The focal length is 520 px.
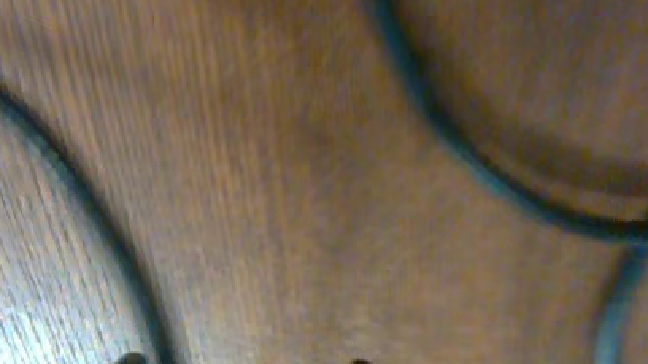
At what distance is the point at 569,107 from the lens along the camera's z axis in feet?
0.404

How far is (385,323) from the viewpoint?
137mm

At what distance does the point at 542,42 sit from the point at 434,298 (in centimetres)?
6.5

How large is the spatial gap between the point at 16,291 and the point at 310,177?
0.268 ft

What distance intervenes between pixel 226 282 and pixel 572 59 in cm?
9.4

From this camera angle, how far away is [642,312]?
0.144 metres

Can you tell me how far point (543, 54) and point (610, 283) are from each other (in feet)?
0.205

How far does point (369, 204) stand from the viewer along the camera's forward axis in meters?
0.126

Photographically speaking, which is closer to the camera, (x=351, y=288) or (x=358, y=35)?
(x=358, y=35)

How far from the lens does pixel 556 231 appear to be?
133 mm

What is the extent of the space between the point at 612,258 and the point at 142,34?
12.5cm

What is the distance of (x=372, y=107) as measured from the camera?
0.118 meters

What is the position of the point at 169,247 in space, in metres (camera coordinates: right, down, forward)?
(-0.039, 0.016, 0.124)

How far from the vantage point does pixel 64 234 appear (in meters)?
0.120

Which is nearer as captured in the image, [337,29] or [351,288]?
[337,29]

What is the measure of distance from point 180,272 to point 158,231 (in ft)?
0.041

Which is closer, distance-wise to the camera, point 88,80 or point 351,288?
point 88,80

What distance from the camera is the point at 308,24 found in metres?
0.111

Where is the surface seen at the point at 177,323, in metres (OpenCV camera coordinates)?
(-0.039, 0.037, 0.131)

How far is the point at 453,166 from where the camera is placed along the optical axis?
0.409 feet

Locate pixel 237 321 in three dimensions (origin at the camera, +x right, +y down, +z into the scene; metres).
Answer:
(-0.023, 0.037, 0.133)
